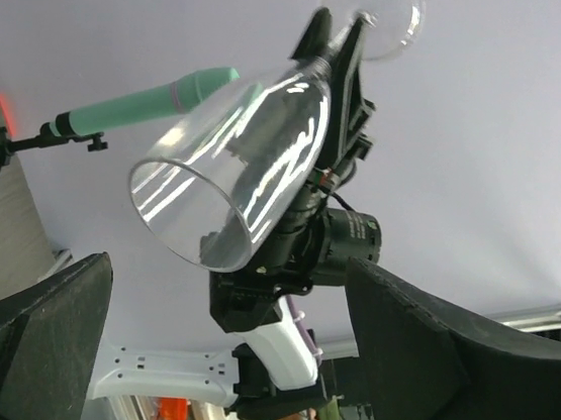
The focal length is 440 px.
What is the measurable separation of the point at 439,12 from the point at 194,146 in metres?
0.674

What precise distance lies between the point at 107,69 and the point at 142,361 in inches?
18.28

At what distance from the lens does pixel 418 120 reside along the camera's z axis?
74.9 centimetres

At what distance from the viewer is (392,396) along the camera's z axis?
108 mm

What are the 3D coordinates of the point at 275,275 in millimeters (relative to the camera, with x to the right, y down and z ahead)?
(-5, 53, 359)

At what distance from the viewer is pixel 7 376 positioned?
76 millimetres

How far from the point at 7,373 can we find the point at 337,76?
210 mm

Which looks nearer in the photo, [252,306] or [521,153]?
[252,306]

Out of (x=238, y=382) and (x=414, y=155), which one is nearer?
(x=238, y=382)

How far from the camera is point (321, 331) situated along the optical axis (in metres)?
0.894

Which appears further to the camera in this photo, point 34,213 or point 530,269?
point 530,269

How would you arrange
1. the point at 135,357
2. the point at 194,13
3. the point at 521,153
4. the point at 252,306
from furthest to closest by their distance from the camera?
the point at 521,153
the point at 194,13
the point at 135,357
the point at 252,306

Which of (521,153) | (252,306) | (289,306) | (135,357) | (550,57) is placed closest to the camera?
(252,306)

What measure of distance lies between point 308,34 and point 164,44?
52.5cm

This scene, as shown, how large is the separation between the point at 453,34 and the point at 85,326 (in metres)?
0.735

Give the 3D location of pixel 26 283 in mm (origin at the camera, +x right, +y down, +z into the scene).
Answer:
(-402, 116, 652)

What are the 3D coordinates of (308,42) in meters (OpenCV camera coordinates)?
(0.014, -0.088, 0.232)

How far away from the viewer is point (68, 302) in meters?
0.104

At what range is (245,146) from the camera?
0.149 m

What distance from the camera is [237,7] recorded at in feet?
2.204

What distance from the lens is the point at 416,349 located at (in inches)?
3.72

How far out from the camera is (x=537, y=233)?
0.831 meters

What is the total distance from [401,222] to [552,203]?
260 mm
